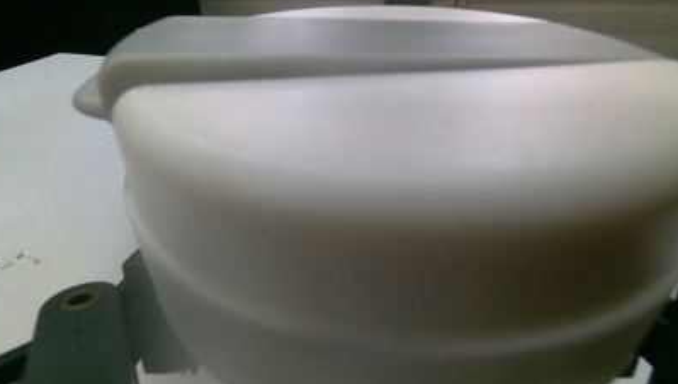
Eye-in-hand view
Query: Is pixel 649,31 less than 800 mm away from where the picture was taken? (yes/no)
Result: no
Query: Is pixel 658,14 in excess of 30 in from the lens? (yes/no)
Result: yes
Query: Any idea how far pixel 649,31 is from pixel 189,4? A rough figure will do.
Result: approximately 147 cm
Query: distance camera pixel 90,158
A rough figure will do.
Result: approximately 27 cm
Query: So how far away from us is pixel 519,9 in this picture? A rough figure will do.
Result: approximately 123 cm
